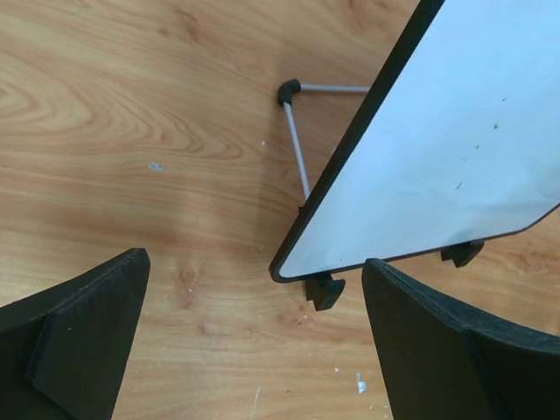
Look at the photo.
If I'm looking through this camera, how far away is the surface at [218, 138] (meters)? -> Depth: 0.266 m.
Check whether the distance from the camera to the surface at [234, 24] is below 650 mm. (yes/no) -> Yes
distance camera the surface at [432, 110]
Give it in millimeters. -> Somewhere near 166 mm.
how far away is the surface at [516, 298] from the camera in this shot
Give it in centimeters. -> Maybe 41.4 cm.
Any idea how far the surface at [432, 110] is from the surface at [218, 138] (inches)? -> Estimated: 5.8 in.
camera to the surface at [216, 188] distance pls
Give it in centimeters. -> It's roughly 26.2 cm from the lens.
